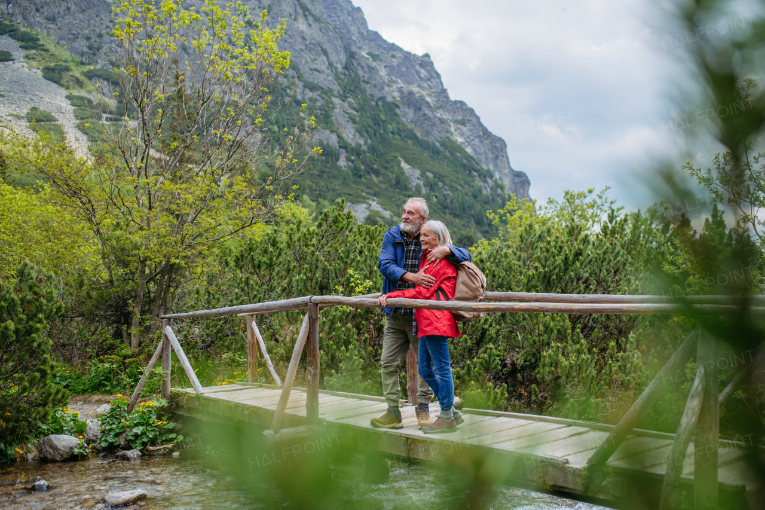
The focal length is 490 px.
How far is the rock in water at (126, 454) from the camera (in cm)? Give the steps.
Opposite edges: (115, 454), (141, 454)
Physical span ≈ 31.8 cm
Span in the image = 141 - 115 = 26 px
Distance = focal length * physical span / span in the image = 490 * 31.8 / 26 = 599.3 cm
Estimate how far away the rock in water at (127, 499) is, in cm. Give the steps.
Opposite edges: (102, 500), (146, 492)
Physical span ≈ 39.0 cm
Span in the image = sqrt((146 - 102)^2 + (500 - 492)^2) = 45 px
Distance = focal length * physical span / span in the image = 490 * 39.0 / 45 = 424.7 cm
